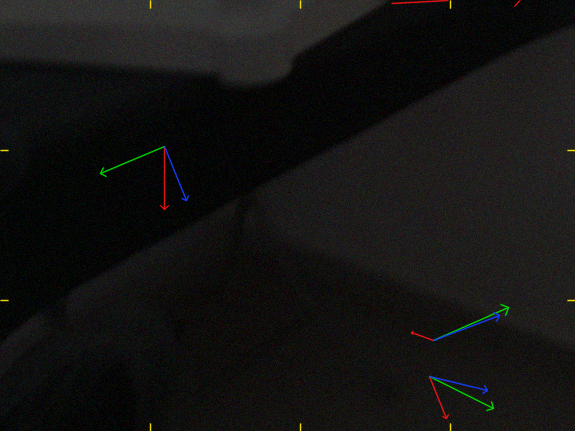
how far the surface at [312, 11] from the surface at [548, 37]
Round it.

Roughly 0.46 m.

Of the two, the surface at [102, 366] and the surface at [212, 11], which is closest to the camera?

The surface at [102, 366].

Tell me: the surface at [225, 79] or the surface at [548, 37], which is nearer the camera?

The surface at [225, 79].

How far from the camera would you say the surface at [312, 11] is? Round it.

Roughly 0.59 m.

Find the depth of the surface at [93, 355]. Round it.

Roughly 0.08 m.

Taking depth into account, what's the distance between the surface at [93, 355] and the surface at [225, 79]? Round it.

Roughly 0.48 m.

